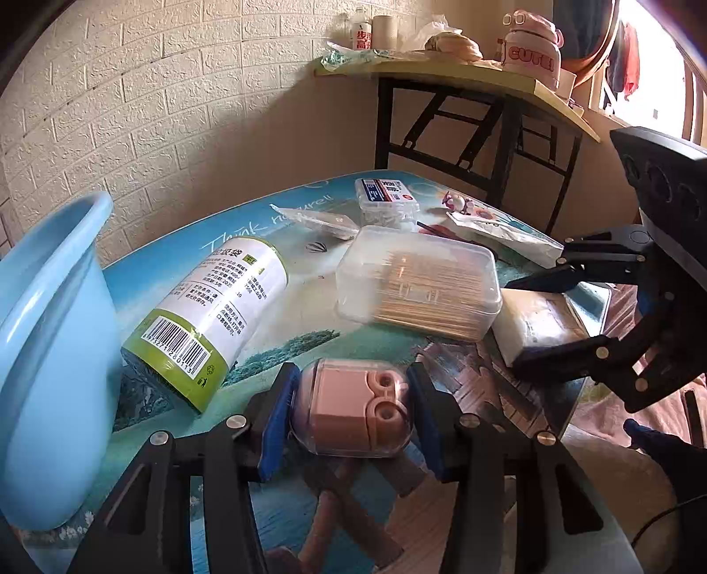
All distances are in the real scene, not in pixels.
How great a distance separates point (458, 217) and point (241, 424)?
0.802ft

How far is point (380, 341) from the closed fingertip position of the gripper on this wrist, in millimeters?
24

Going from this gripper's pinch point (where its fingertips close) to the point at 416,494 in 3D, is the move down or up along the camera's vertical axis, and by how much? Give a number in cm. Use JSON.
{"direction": "down", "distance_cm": 4.3}

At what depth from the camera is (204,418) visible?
0.356ft

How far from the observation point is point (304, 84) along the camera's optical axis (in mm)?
551

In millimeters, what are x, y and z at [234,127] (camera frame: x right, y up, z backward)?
(-296, 429, -531)

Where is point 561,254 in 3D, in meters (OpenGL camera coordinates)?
(0.168, 0.036, -0.169)

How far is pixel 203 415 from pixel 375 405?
8.5 cm

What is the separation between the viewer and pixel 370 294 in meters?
0.15

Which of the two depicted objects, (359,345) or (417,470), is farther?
(359,345)

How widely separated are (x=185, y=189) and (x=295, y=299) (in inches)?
23.99

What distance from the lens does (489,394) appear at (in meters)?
0.12

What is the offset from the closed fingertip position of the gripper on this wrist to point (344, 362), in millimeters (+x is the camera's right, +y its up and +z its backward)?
(-3, 10, 23)

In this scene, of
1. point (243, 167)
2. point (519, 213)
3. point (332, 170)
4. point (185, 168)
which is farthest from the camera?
point (519, 213)

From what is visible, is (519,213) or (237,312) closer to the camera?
(237,312)

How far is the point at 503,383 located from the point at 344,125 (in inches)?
32.35

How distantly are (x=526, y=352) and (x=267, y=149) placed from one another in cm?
73.5

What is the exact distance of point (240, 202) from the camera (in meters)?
0.67

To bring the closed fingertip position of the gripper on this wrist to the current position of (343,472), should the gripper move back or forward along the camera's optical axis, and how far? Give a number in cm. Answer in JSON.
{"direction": "back", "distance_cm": 3.6}

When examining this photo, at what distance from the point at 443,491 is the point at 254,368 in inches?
4.26

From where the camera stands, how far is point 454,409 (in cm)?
8.1

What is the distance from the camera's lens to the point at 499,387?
12.1cm

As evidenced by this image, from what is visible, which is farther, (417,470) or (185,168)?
(185,168)

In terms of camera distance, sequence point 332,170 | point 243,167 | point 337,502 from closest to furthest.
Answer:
point 337,502 → point 243,167 → point 332,170

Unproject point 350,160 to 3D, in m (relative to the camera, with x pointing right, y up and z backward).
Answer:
(-0.009, 0.448, -0.797)

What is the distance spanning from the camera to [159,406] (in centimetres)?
10.9

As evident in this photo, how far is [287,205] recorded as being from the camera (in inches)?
11.07
